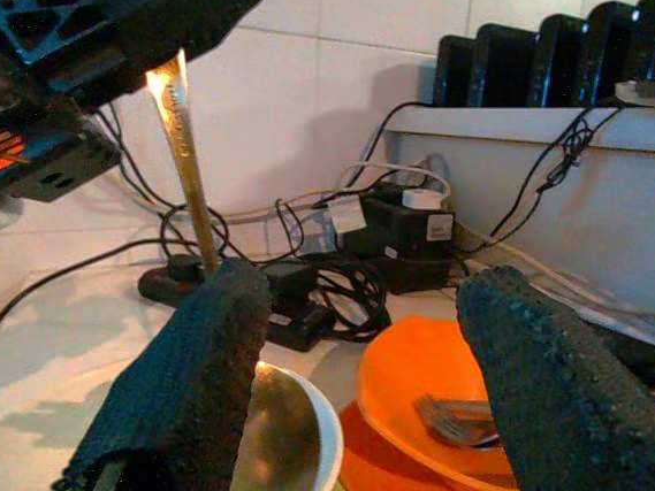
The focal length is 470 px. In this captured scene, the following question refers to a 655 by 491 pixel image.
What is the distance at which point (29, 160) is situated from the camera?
0.417 feet

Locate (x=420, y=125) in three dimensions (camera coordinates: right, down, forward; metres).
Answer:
(0.139, -0.180, 0.687)

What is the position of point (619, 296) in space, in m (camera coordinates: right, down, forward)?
(0.276, 0.048, 0.423)

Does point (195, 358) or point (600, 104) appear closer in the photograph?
point (195, 358)

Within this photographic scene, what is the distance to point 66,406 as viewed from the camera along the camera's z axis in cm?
25.2

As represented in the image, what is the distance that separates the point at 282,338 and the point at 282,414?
0.192 meters

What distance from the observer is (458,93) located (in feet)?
2.306

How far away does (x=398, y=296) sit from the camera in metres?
0.569

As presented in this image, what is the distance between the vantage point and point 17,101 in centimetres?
12.2

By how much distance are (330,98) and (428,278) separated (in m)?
0.326

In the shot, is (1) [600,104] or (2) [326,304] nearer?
(1) [600,104]

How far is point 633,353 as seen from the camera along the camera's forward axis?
0.384 metres

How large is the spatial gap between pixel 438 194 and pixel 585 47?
0.229m

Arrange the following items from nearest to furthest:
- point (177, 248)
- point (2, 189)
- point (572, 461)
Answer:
1. point (572, 461)
2. point (2, 189)
3. point (177, 248)

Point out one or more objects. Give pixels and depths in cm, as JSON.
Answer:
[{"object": "spoon bowl", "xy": [274, 437], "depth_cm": 24.4}, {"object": "fork", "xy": [456, 417], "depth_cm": 31.0}]

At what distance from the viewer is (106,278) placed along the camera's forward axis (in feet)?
1.932

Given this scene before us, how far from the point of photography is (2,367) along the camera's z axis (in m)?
0.398

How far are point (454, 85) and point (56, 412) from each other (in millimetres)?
656
